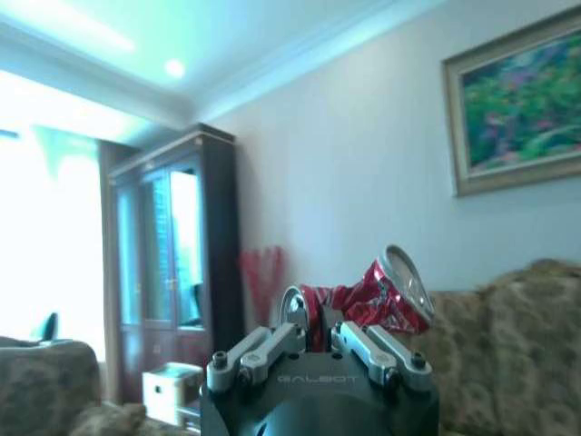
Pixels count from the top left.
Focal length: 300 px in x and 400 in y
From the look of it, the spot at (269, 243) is 264 cm from the camera.
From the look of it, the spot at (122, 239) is 328 cm from the camera.
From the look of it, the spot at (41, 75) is 225 cm from the camera.
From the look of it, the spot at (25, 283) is 284 cm from the camera.
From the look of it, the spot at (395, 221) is 204 cm from the camera.
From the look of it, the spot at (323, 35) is 239 cm from the camera.
